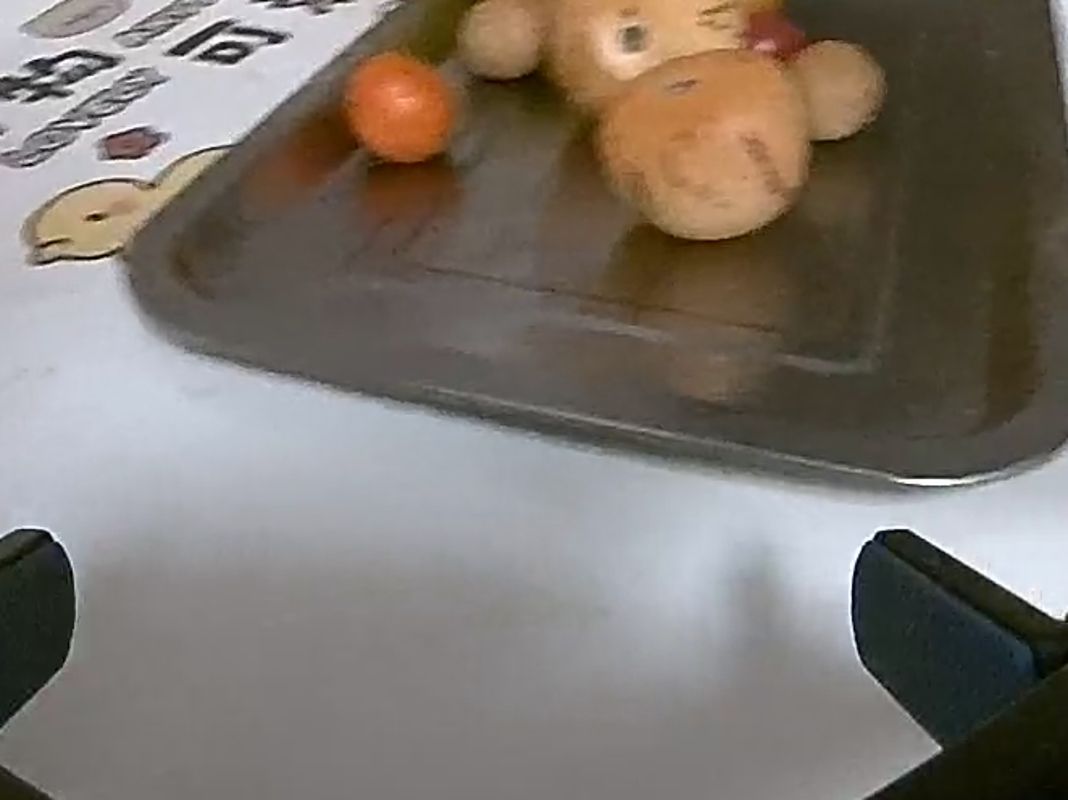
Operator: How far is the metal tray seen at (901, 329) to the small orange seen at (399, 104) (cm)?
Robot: Around 13.4 cm.
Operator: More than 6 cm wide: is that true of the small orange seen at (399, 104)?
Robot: No.
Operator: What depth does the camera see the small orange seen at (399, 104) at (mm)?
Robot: Around 302 mm.
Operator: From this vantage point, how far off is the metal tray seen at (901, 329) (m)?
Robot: Around 0.242 m.
